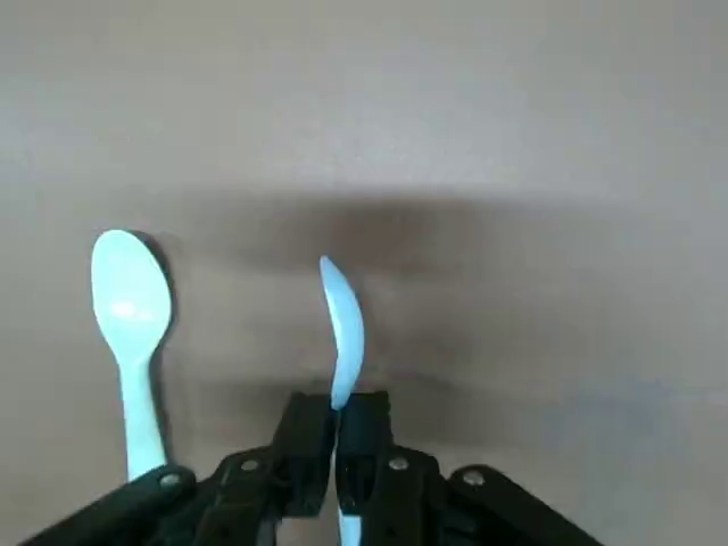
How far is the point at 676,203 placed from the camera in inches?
6.33

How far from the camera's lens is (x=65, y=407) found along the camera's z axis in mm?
199

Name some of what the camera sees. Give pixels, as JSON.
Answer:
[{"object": "blue spoon", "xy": [340, 331]}]

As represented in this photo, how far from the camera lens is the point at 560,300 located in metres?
0.171

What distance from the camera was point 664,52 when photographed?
0.152 m

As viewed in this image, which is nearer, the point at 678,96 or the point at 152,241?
the point at 678,96

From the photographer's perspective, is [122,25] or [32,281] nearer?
[122,25]

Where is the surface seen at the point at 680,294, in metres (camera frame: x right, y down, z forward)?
(0.119, 0.006, 0.166)

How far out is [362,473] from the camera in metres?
0.114

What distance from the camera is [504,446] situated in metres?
0.184

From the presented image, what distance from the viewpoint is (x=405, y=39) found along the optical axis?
0.159 metres

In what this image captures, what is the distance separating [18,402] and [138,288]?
8.8cm

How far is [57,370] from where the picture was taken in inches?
7.73

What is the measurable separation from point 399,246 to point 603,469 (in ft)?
0.413

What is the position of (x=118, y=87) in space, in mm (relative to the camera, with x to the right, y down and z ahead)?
(-98, -75, 172)

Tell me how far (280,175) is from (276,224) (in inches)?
0.75

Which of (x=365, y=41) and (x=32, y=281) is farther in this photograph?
(x=32, y=281)

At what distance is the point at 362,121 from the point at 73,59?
11.7 cm
